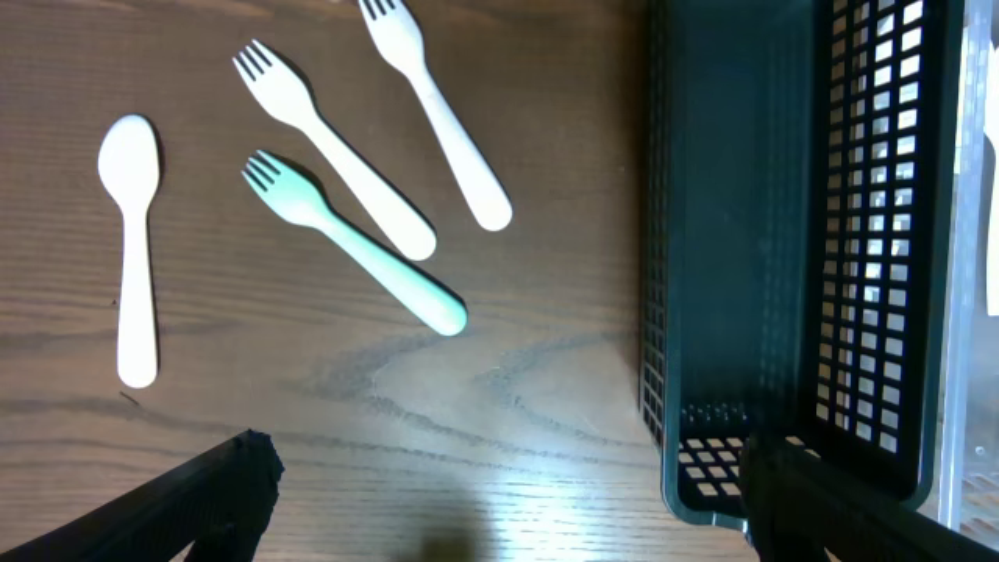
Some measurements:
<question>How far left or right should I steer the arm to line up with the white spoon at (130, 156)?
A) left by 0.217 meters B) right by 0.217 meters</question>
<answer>A) left by 0.217 meters</answer>
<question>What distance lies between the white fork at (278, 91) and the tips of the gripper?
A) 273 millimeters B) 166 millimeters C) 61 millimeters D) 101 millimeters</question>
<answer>A) 273 millimeters</answer>
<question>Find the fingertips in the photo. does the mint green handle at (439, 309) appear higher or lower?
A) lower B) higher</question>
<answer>B) higher</answer>
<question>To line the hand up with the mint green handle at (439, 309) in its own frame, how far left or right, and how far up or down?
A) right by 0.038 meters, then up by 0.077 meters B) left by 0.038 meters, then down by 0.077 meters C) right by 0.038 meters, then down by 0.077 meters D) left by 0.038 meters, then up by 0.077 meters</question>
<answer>B) left by 0.038 meters, then down by 0.077 meters</answer>
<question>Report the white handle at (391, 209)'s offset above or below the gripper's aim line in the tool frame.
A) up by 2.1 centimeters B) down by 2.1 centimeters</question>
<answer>B) down by 2.1 centimeters</answer>
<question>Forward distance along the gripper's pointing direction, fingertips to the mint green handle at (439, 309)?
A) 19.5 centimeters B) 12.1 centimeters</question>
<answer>A) 19.5 centimeters</answer>
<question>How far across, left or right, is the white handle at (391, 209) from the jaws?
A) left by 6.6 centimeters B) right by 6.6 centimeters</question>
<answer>A) left by 6.6 centimeters</answer>
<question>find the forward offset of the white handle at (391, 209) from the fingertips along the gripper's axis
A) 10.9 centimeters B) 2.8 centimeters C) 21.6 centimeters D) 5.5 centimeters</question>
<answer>C) 21.6 centimeters</answer>
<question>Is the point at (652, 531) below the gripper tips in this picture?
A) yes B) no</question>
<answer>A) yes</answer>
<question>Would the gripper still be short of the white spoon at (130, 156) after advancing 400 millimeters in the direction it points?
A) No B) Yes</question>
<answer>A) No</answer>
